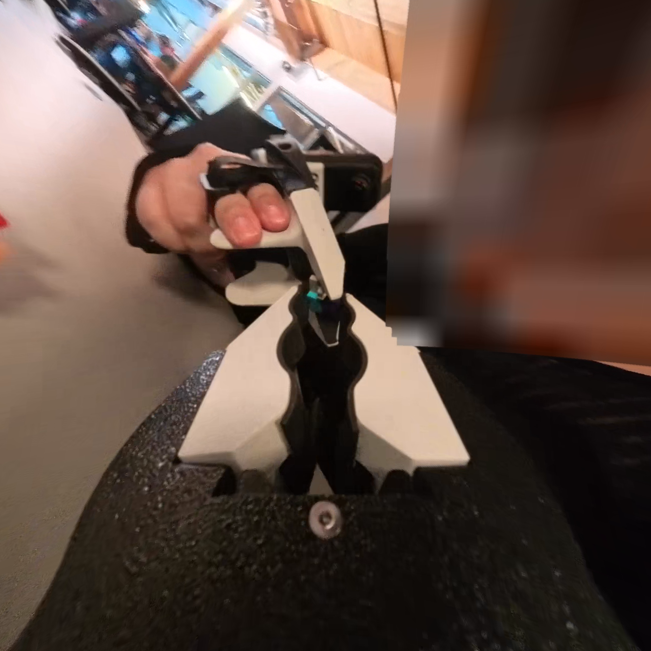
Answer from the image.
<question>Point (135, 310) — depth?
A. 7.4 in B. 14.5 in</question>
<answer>A.</answer>
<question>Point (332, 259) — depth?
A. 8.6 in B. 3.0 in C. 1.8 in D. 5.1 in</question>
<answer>D.</answer>
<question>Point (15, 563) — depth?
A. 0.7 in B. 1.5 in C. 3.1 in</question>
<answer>C.</answer>
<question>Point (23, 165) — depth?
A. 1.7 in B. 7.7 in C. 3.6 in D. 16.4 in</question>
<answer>B.</answer>
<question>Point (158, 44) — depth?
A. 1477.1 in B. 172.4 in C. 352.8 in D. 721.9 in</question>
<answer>B.</answer>
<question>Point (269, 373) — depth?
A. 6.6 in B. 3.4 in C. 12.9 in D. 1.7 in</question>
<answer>B.</answer>
